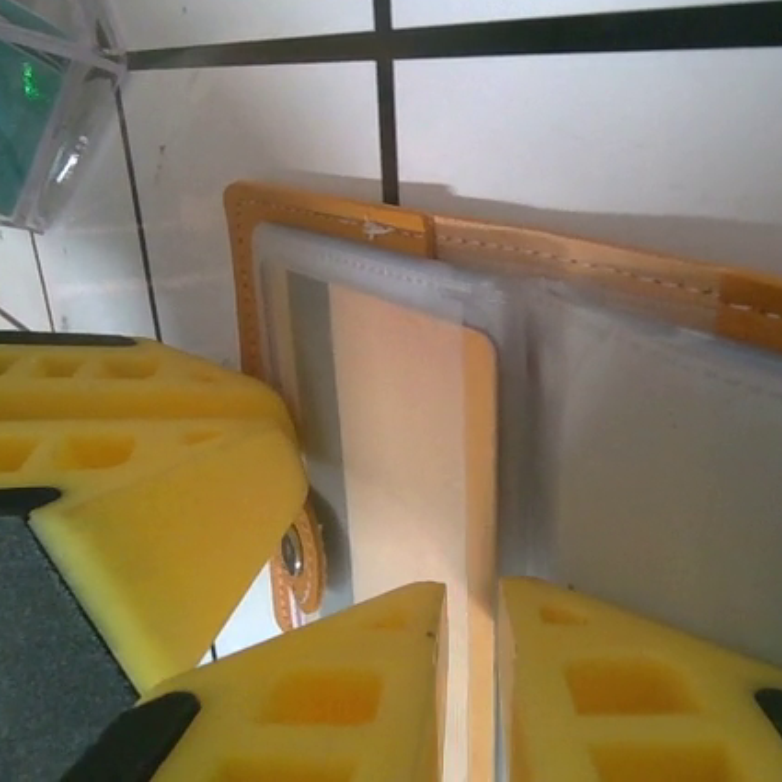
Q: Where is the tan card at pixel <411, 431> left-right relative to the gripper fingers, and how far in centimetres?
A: Left 0.9 cm.
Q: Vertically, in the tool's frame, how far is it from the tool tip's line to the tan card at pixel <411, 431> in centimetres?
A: Up 1.4 cm.
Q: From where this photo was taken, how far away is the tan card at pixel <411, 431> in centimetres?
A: 10.7 cm.
